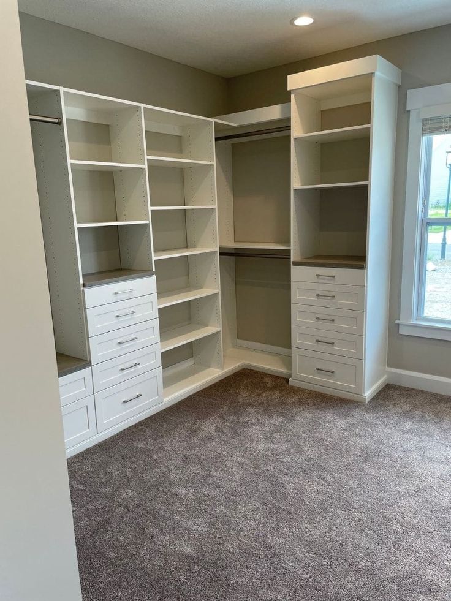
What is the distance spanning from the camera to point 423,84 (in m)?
3.21

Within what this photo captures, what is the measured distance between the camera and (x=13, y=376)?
1.06 meters

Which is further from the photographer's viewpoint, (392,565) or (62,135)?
(62,135)

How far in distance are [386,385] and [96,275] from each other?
2.42 meters

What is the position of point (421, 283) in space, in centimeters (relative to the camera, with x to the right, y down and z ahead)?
(153, -13, 351)

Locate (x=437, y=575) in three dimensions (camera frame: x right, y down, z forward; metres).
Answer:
(0.84, 1.09, 1.78)

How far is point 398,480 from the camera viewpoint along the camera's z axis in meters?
2.40

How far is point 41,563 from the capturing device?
1176mm

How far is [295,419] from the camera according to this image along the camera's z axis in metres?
3.12

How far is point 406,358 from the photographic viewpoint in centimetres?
361

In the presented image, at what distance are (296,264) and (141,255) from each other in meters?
1.19

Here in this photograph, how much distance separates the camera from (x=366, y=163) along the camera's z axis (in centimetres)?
351

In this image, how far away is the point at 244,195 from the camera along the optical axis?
427 cm

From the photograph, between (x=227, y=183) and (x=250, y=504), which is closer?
(x=250, y=504)

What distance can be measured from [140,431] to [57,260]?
1245 millimetres

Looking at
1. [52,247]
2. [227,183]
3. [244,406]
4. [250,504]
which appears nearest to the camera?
[250,504]

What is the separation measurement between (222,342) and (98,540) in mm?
2462

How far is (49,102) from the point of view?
101 inches

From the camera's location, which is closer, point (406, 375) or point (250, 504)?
point (250, 504)

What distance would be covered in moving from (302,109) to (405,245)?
51.3 inches

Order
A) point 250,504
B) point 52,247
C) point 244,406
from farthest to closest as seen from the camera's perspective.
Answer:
point 244,406
point 52,247
point 250,504

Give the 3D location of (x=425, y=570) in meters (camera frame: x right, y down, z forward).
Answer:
(0.80, 1.08, 1.80)

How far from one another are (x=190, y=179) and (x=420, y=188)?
5.93 ft
